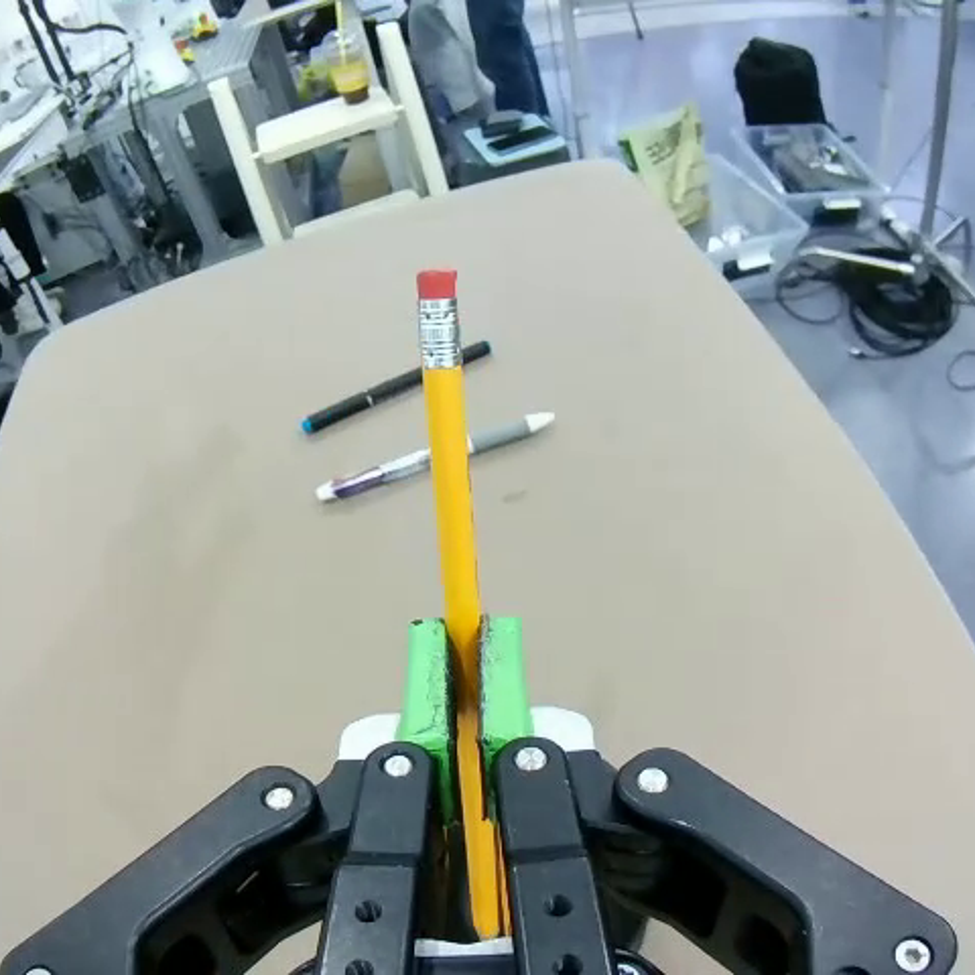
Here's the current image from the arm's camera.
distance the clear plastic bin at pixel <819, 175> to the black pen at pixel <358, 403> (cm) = 209.2
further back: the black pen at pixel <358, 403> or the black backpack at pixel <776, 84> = black backpack
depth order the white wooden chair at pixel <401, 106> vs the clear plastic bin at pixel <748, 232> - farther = clear plastic bin
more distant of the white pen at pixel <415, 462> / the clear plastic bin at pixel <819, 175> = clear plastic bin
